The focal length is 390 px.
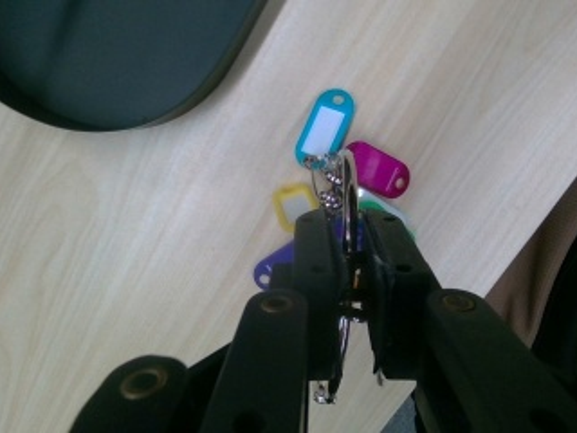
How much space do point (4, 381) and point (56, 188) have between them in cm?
14.0

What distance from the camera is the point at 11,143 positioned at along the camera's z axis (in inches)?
8.98

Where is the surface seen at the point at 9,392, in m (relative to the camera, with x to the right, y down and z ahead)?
(-0.185, 0.117, 0.268)

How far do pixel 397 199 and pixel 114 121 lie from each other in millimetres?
167

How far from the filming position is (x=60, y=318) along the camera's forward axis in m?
0.254

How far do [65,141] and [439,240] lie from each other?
0.738 feet

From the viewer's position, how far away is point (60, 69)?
0.711 ft

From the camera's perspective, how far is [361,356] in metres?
0.256

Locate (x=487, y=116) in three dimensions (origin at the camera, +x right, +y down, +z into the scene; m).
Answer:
(0.114, -0.057, 0.216)

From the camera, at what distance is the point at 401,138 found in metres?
0.221

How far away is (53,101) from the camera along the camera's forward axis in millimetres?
221

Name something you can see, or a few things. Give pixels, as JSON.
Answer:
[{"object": "ring", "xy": [345, 192]}]

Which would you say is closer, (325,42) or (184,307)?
(325,42)

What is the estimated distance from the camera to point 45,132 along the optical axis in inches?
8.91

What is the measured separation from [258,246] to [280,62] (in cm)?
10.6

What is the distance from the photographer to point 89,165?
0.230 metres

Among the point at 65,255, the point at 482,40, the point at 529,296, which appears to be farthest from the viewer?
the point at 529,296

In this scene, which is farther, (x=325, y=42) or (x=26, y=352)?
(x=26, y=352)
